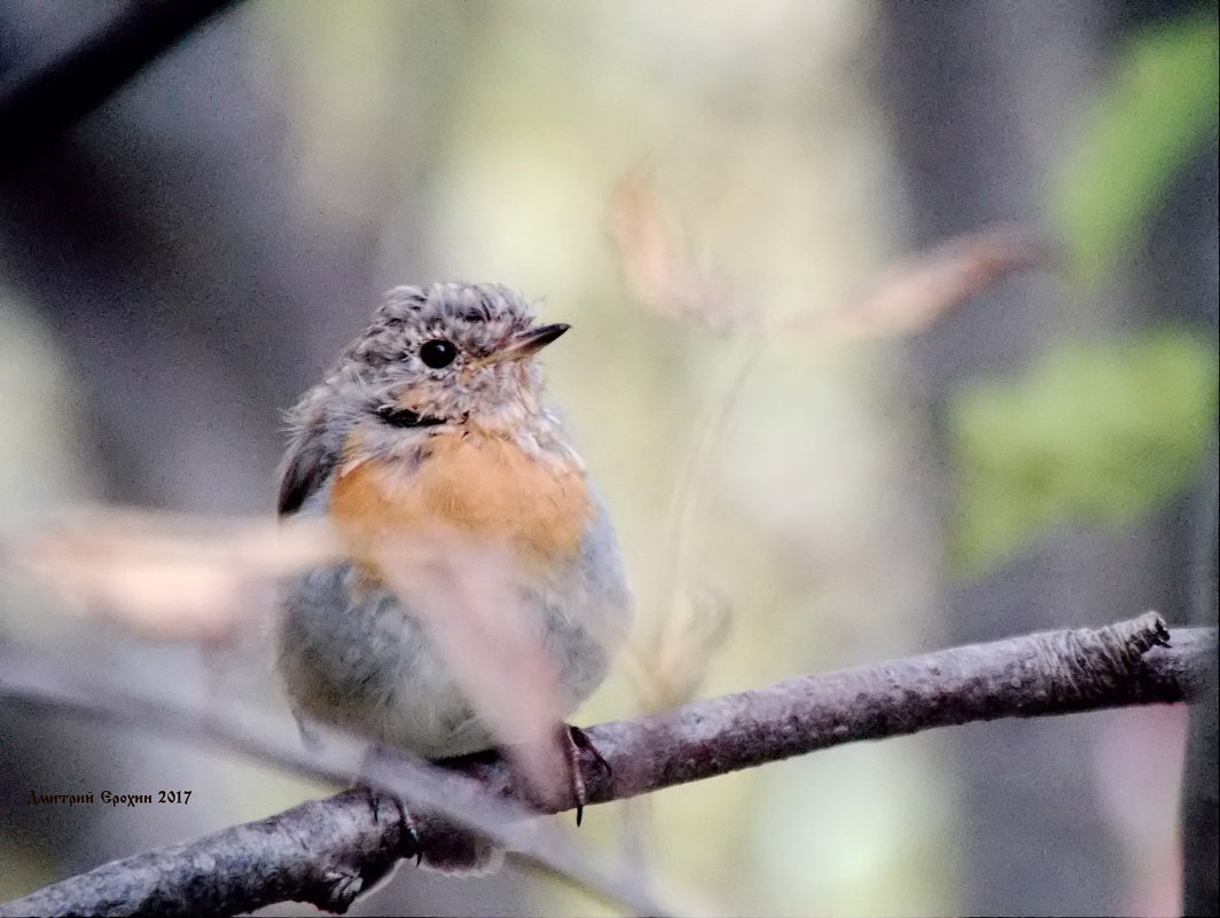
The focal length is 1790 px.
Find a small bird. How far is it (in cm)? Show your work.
Location: (444, 488)
Edge pixels: (439, 868), (454, 283)
Span in pixels = √((454 - 439)² + (868 - 283)²) = 585 px
Physical span ≈ 9.0 cm
Depth = focal length × physical span / span in pixels = 1790 × 9.0 / 585 = 27.5 cm
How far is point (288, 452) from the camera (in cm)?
28.3
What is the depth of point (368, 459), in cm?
28.1
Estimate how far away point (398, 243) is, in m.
0.29
